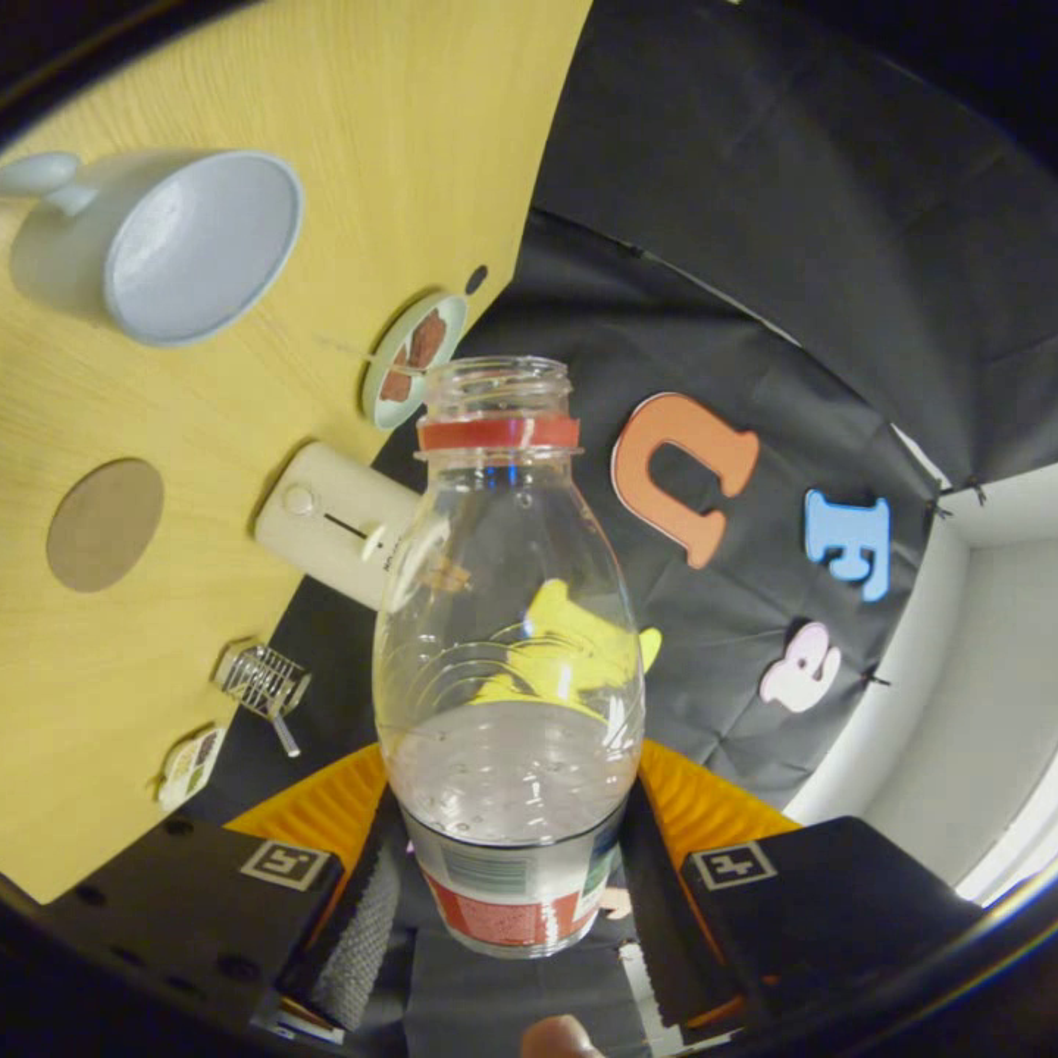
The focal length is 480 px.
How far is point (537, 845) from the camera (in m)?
0.089
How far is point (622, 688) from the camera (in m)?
0.095
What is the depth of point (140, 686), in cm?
36.8
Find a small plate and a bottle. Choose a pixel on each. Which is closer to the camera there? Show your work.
Small plate: at (444, 321), depth ≈ 54.2 cm
Bottle: at (509, 651), depth ≈ 8.8 cm
Depths: 8.8 < 54.2
Answer: bottle
